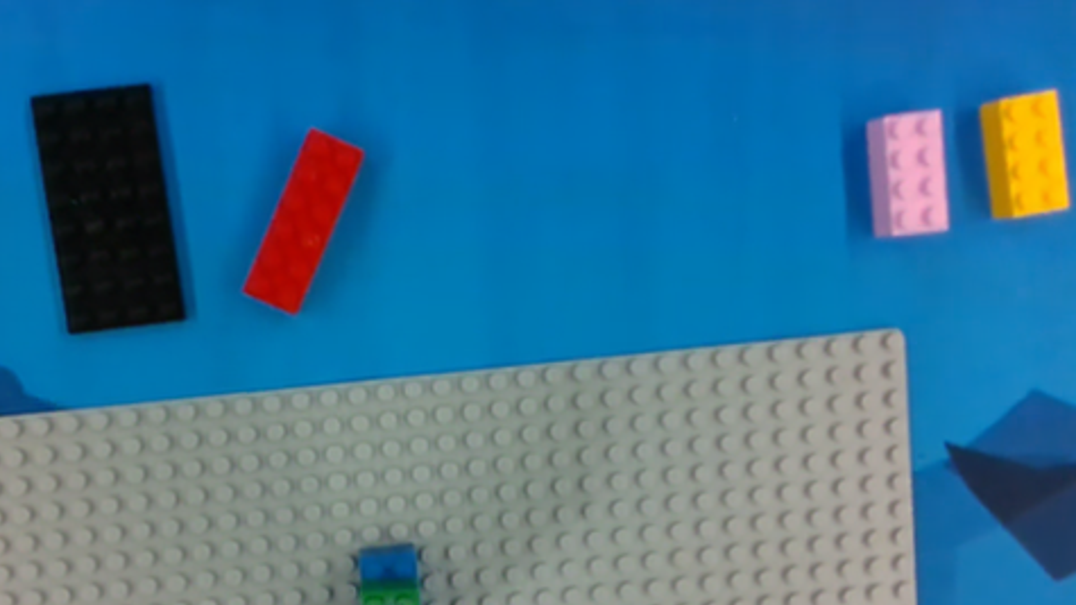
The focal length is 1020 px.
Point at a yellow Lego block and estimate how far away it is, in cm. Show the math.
Position in the image: (1022, 146)
Edge pixels: (1017, 97), (1033, 214)
Size in the image = √((1033 - 1017)² + (214 - 97)²) = 118 px
Real size ≈ 3.2 cm
Depth = focal length · real size / size in the image = 1020 · 3.2 / 118 = 27.7 cm
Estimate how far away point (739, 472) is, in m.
0.29
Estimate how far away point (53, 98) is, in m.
0.27
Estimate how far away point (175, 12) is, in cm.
27.6
